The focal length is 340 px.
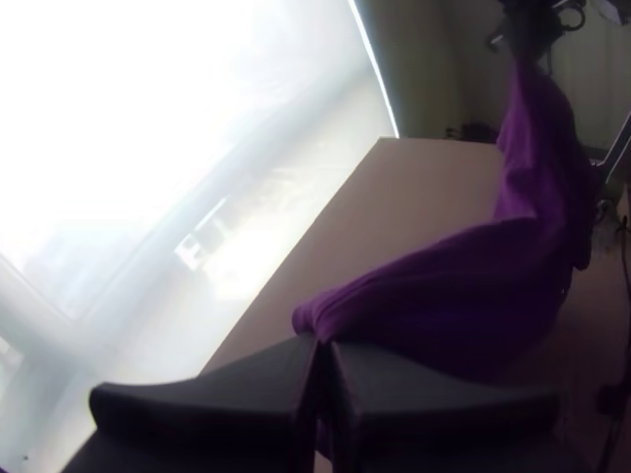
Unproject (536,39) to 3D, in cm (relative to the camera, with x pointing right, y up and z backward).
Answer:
(24.3, 22.4, -26.6)

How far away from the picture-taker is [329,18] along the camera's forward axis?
0.950 m

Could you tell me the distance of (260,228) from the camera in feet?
3.008

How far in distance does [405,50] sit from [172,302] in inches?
52.95

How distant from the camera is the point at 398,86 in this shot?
1297 mm

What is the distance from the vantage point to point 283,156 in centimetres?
93.5

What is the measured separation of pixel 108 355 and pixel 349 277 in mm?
577

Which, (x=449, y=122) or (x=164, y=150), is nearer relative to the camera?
(x=164, y=150)

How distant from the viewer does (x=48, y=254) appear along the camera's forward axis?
1.675 feet

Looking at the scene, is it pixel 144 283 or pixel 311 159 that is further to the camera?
pixel 311 159

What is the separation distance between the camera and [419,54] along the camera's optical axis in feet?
4.553

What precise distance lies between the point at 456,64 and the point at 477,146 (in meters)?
1.265

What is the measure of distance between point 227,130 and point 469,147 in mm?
654

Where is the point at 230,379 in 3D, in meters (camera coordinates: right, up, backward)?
(-0.016, -0.027, -0.057)

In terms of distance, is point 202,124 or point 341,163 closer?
point 202,124

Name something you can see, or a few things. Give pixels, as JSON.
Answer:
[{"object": "purple t-shirt", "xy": [483, 283]}]

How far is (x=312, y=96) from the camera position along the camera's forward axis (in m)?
0.969

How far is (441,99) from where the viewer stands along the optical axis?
1634 millimetres
